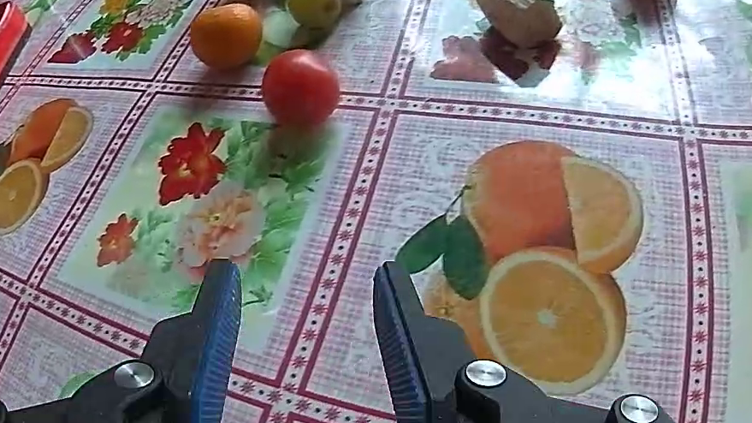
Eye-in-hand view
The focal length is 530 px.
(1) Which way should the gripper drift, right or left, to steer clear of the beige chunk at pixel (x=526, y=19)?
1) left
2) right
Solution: 1
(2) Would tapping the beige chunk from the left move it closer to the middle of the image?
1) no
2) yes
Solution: 1
